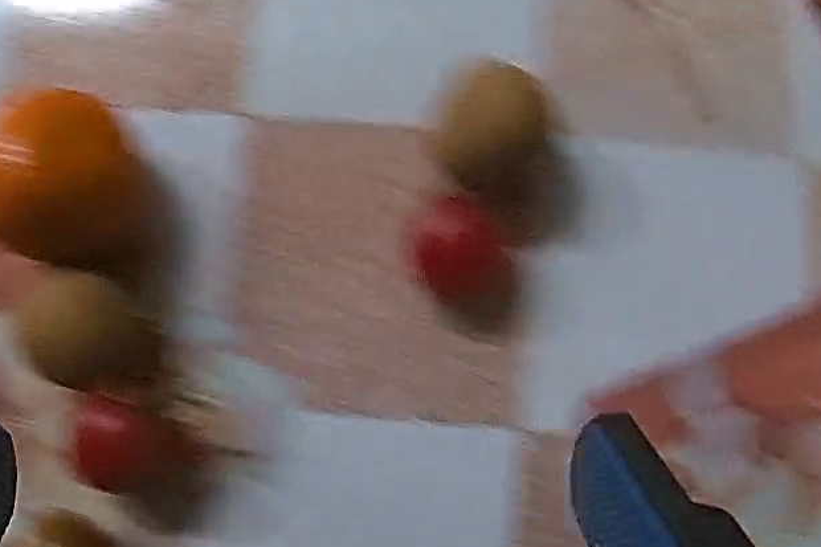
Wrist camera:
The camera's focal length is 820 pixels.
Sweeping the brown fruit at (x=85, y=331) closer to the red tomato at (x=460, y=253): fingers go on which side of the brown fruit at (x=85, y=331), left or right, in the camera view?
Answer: left
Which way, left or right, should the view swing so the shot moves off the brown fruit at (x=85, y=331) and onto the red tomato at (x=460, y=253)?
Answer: right
